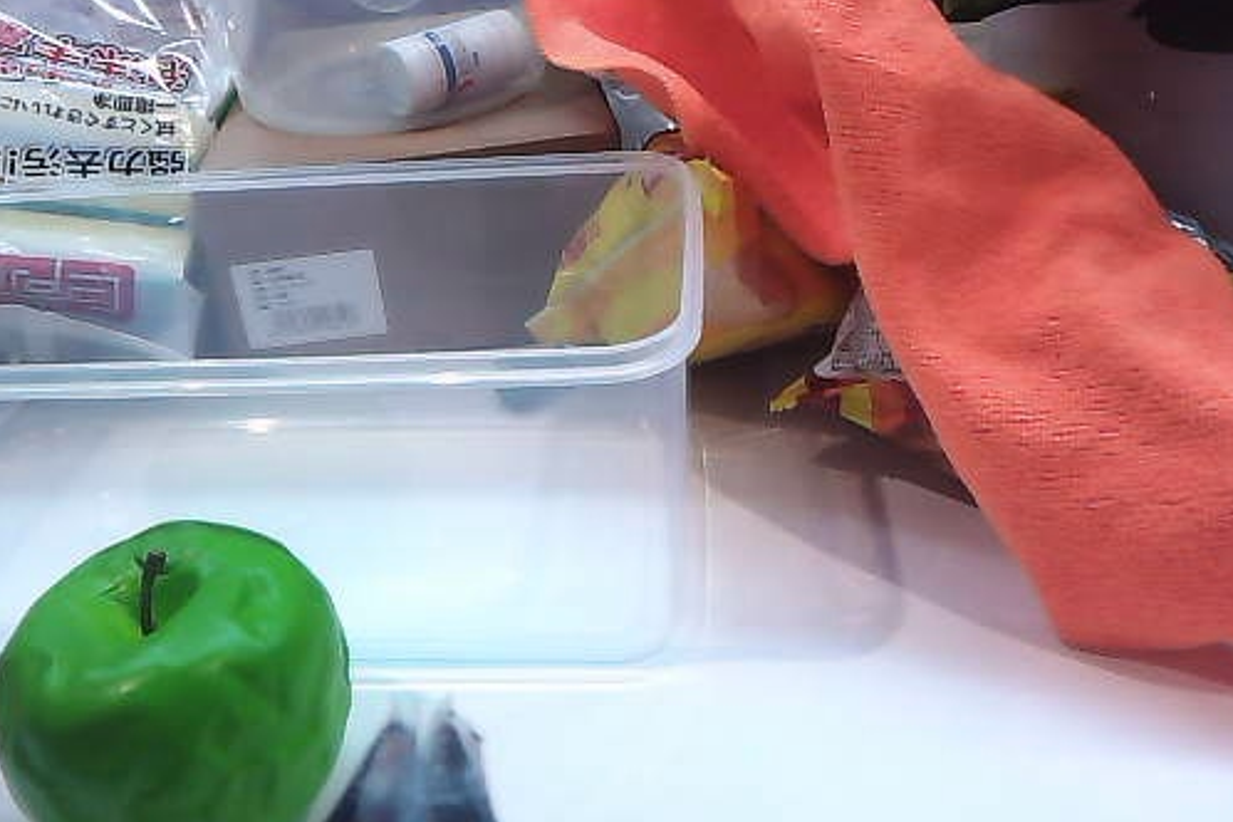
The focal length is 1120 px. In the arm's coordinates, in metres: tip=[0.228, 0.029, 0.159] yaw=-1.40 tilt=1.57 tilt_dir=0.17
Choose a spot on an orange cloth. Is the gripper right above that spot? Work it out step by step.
Orange cloth: pixel (899, 186)
Where the gripper would land: below the picture
Gap right in the picture ≈ 0.111 m
Gap up in the picture ≈ 0.212 m
Picture right, in the arm's axes = (cos(yaw), sin(yaw)) = (cos(-1.40), sin(-1.40)) = (0.170, -0.985)
Picture up, in the arm's axes = (-sin(yaw), cos(yaw)) = (0.985, 0.170)
Move = gap right · picture right + gap up · picture up = 0.111 · (0.170, -0.985) + 0.212 · (0.985, 0.170) = (0.228, -0.073) m
Target = tip + move = (0.228, 0.029) + (0.228, -0.073) = (0.456, -0.044) m
Distance to move = √(0.228² + (-0.073)²) = 0.239 m
Lined up (within 0.02 m)? 0.239 ≥ 0.02, so no
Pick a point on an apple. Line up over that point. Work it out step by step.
Apple: pixel (169, 706)
Where the gripper would land: below the picture
Gap right in the picture ≈ -0.077 m
Gap up in the picture ≈ 0.096 m
Picture right, in the arm's axes = (cos(yaw), sin(yaw)) = (cos(-1.40), sin(-1.40)) = (0.170, -0.985)
Picture up, in the arm's axes = (-sin(yaw), cos(yaw)) = (0.985, 0.170)
Move = gap right · picture right + gap up · picture up = -0.077 · (0.170, -0.985) + 0.096 · (0.985, 0.170) = (0.081, 0.092) m
Target = tip + move = (0.228, 0.029) + (0.081, 0.092) = (0.309, 0.121) m
Distance to move = √(0.081² + 0.092²) = 0.123 m
Lined up to begin with (within 0.02 m)? 0.123 ≥ 0.02, so no
